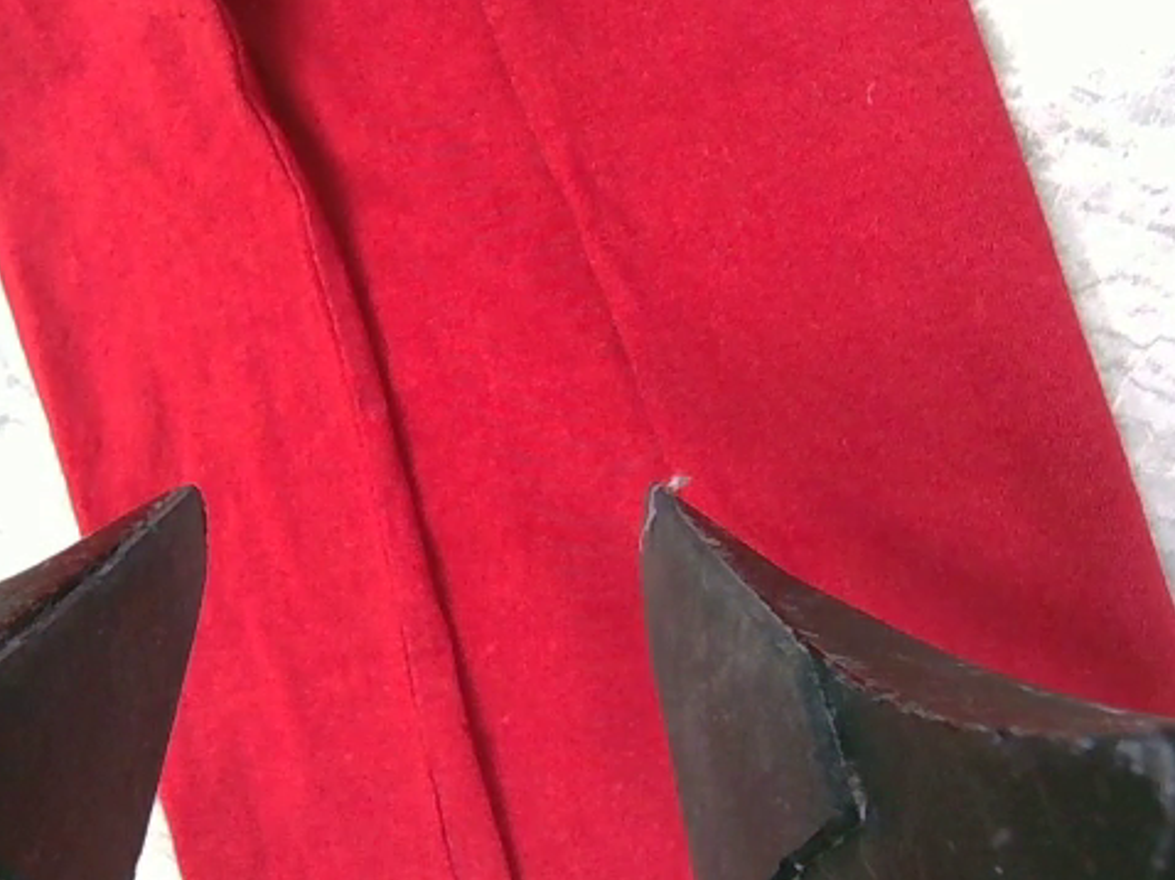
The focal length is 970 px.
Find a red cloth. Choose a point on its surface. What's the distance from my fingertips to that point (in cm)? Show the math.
Where the fingertips would meet: at (417, 513), depth ≈ 14.9 cm
Red cloth: at (468, 183), depth ≈ 23.9 cm
Ahead = object depth − fingertip depth = 23.9 − 14.9 = 9.0 cm
Right of the fingertips ≈ 0.9 cm
Down from the fingertips ≈ -7.0 cm
Distance = √(ahead² + right² + down²) = √(9.0² + 0.9² + (-7.0)²) = 11.4 cm
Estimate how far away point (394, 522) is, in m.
0.259
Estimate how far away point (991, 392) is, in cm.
20.2
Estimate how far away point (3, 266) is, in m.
0.299
